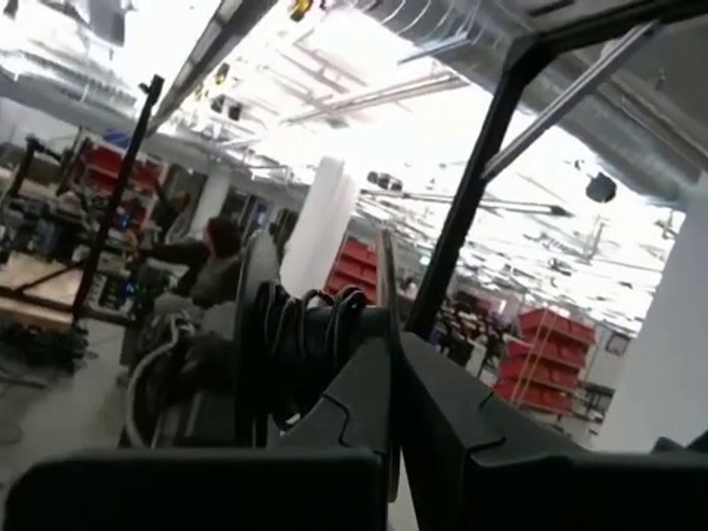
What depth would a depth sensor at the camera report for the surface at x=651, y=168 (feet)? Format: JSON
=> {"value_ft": 11.1}
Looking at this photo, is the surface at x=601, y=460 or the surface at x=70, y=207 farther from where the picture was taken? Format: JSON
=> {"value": "surface at x=70, y=207"}
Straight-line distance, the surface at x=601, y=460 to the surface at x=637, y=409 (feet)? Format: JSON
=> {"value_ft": 12.1}
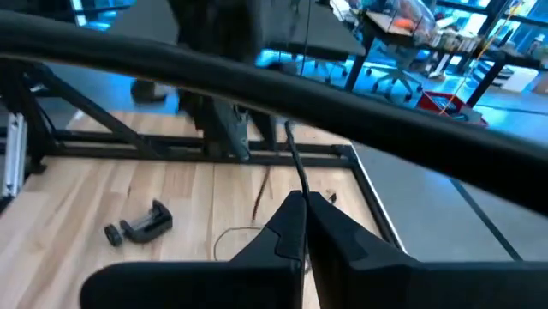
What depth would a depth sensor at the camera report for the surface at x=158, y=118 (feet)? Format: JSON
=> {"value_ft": 2.5}
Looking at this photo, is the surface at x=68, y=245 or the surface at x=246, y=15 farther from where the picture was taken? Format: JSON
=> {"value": "surface at x=68, y=245"}
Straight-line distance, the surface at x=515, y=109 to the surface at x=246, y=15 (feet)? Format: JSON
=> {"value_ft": 14.3}
